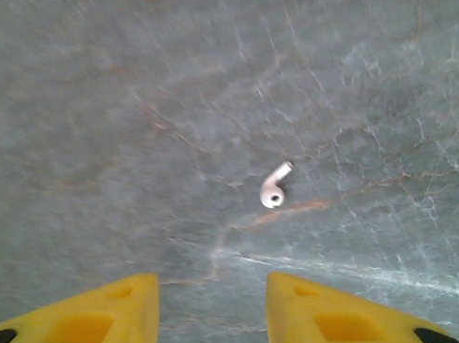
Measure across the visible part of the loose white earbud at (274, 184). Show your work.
True size ~ 3.0 cm
Endpoints: (269, 207), (280, 165)
Size in pixels = sqrt((280 - 269)**2 + (207 - 165)**2) = 43 px
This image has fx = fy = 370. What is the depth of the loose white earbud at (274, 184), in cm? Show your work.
Depth = focal length * true size / size in pixels = 370 * 3.0 / 43 = 25.8 cm
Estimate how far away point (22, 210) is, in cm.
37.2
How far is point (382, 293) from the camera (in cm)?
22.9
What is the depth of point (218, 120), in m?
0.260
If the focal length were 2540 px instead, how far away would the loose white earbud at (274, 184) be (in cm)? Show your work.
Depth = focal length * true size / size in pixels = 2540 * 3.0 / 43 = 177.2 cm
